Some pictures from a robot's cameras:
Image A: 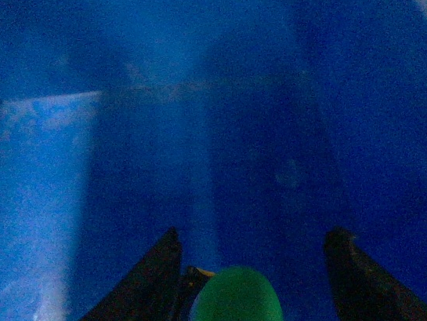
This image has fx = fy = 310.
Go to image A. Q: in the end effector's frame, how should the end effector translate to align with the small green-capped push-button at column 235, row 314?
left by 0.5 cm and down by 1.6 cm
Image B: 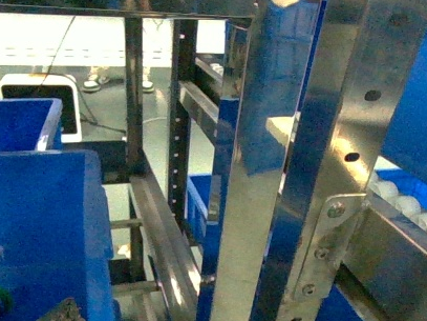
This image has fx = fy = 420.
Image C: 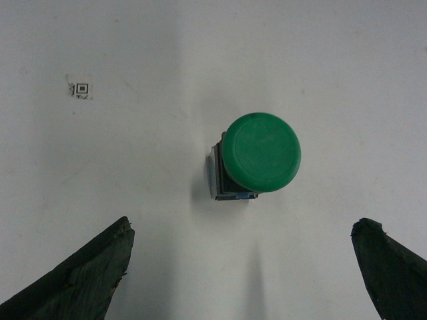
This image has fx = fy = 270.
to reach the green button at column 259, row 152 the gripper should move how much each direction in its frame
right by 0.9 cm, up by 1.7 cm and forward by 2.9 cm
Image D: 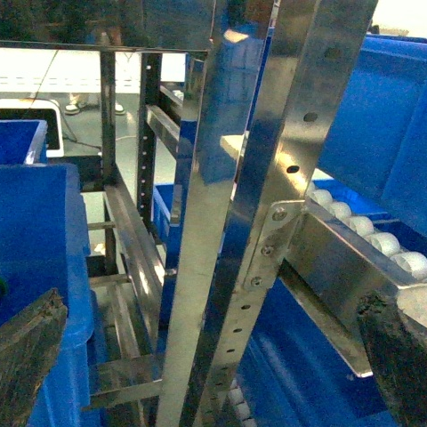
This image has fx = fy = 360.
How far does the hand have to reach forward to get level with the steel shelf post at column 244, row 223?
24.4 cm
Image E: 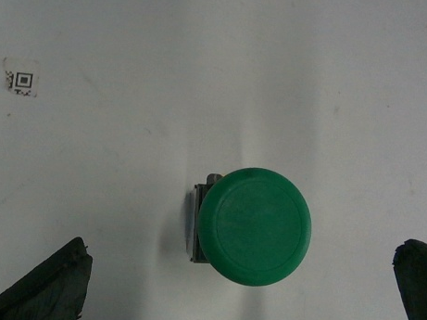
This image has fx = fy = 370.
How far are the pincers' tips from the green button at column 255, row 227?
1.6 cm
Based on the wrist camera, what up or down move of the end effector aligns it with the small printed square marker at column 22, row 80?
up by 1.5 cm
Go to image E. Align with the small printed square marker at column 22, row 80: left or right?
left
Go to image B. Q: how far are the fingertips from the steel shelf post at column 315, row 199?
25.7 cm
